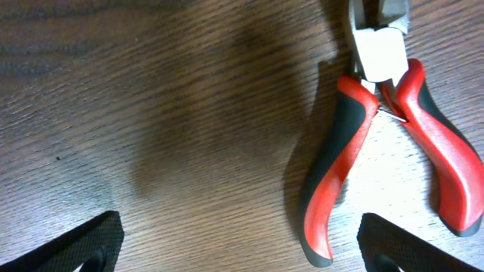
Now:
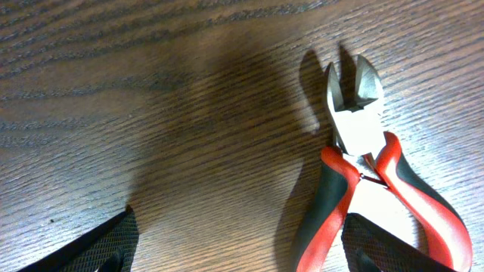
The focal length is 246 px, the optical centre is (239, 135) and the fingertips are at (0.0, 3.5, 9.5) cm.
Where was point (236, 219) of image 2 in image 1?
[245, 159]
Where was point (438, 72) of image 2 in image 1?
out of view
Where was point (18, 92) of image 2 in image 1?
[16, 9]
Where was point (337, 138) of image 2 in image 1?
[356, 64]
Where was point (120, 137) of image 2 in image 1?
[126, 66]
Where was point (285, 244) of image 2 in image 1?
[294, 188]
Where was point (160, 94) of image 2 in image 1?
[168, 15]
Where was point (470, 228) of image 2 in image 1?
out of view
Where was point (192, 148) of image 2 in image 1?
[202, 78]
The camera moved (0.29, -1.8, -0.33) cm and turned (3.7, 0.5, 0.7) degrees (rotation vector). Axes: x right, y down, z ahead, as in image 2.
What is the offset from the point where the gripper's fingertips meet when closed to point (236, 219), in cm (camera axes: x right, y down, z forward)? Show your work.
Match in image 1: (245, 159)
Lens distortion: small
Without the rotation = (245, 159) rotated by (-3.7, -0.5, -0.7) degrees = (243, 175)
Shift in y = 175 - 219 = -44 px
Pixels from centre = 175 - 135 = 40 px
Depth = (focal length * move down - pixels from centre * move ahead) / shift = (246 * (-1.8) - 40 * (-0.33)) / (-44) = (-442.8 - (-13.2)) / (-44) = -429.6 / (-44) = 9.8 cm
Right of the camera = (x - centre x) * depth / focal length = (236 - 239) * 9.8 / 246 = -0.1 cm
Down from the camera = (y - centre y) * depth / focal length = (219 - 135) * 9.8 / 246 = 3.3 cm
Offset = (right, down, depth) - fingertips = (-0.1, 3.3, 9.8) - (0.0, 3.5, 9.5) = (-0.1, -0.2, 0.3) cm
Between the fingers? yes
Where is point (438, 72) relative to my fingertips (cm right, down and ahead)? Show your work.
Match in image 1: out of view, so can't triangulate
Estimated depth ≈ 7.8 cm
Right of the camera = (x - centre x) * depth / focal length = (438 - 239) * 7.8 / 246 = 6.3 cm
Down from the camera = (y - centre y) * depth / focal length = (72 - 135) * 7.8 / 246 = -2.0 cm
Offset = (right, down, depth) - fingertips = (6.3, -2.0, 7.8) - (0.0, 3.5, 9.5) = (6.3, -5.5, -1.7) cm
Between the fingers? no
